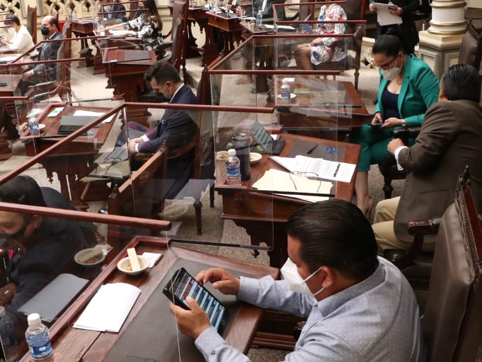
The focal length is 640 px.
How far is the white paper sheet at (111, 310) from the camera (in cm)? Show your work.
Edge pixels: (73, 326), (140, 289)
Actual size ≈ 26.4 cm
Apparent size = √((140 − 73)² + (326 − 289)²) = 77 px
Distance from the camera = focal length × actual size ÷ apparent size = 640 × 26.4 ÷ 77 = 219.4 cm
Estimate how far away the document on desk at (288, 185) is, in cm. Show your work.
Edge pixels: (259, 179), (334, 195)
Actual size ≈ 36.6 cm
Apparent size = √((334 − 259)² + (195 − 179)²) = 77 px
Distance from the camera = focal length × actual size ÷ apparent size = 640 × 36.6 ÷ 77 = 304.2 cm
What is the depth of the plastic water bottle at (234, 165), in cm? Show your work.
Edge pixels: (231, 148), (234, 185)
Actual size ≈ 18.1 cm
Apparent size = √((234 − 231)² + (185 − 148)²) = 37 px
Distance from the camera = focal length × actual size ÷ apparent size = 640 × 18.1 ÷ 37 = 313.1 cm
